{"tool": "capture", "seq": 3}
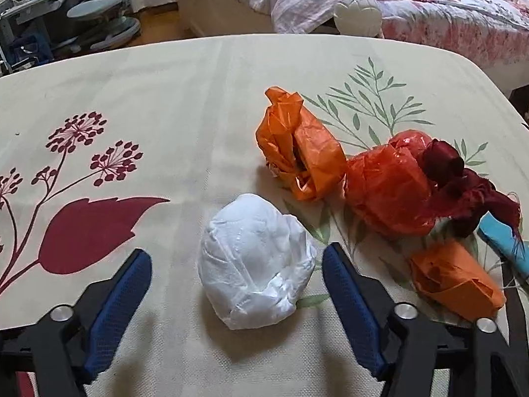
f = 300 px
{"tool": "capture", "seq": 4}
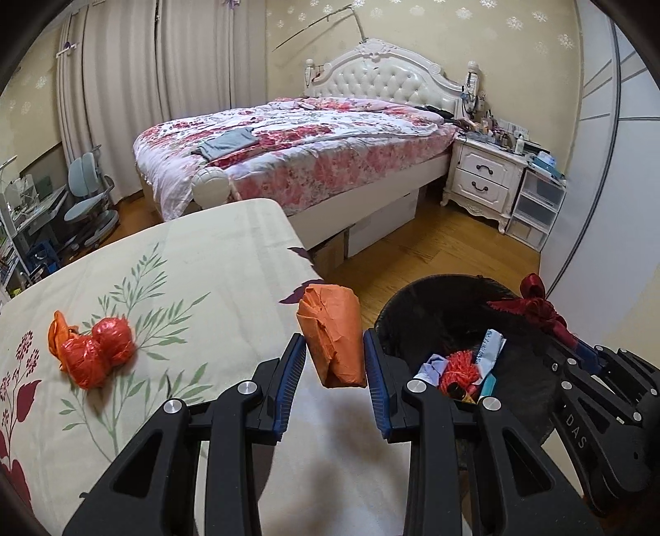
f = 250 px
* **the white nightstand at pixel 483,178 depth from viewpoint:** 54.7 in
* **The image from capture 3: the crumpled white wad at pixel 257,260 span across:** 1.9 in
